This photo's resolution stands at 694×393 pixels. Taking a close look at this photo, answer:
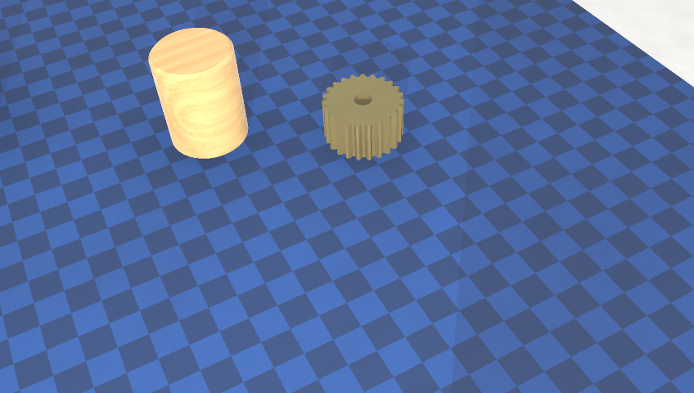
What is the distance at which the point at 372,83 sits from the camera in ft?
1.042

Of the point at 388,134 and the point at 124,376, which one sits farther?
the point at 388,134

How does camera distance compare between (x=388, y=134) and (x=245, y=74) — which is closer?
(x=388, y=134)

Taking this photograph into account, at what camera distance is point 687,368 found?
240 millimetres

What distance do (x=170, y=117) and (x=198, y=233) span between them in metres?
0.054

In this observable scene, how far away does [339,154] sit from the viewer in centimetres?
31.5

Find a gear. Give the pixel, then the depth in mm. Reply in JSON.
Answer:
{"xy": [363, 116], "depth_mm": 303}

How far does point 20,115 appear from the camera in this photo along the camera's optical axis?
341mm

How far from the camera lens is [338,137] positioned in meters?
0.308

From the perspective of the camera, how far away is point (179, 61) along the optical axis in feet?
0.945

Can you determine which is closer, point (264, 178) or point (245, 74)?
point (264, 178)

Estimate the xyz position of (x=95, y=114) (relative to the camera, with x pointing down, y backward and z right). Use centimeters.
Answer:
(-4.0, -34.0, -12.1)

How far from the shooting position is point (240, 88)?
0.308 m

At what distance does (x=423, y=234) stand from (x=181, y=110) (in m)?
0.113

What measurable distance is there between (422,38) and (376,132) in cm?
9.4

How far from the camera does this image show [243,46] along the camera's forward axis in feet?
1.227

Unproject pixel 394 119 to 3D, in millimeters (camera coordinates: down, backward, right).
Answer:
(-33, -304, 21)

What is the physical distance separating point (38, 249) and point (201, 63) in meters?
0.100
